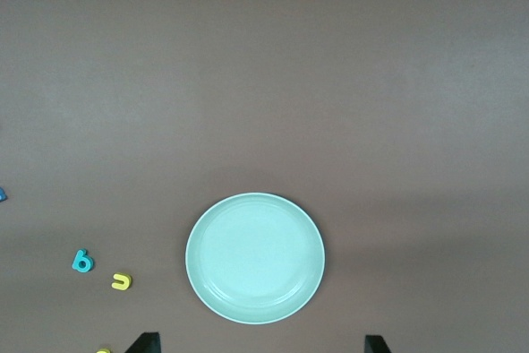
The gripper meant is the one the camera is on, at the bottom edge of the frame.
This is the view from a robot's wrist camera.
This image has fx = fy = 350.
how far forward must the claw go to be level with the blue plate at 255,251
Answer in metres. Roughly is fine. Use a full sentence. Ignoring sideways offset, the blue plate at 255,251 is ahead of the fingertips along the tool axis by 0.35 metres.
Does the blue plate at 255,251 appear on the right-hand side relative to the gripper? nope
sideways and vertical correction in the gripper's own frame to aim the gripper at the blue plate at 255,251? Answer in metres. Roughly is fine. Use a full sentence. Aligning the claw with the blue plate at 255,251 in the gripper frame takes 0.04 metres left and 0.03 metres down.
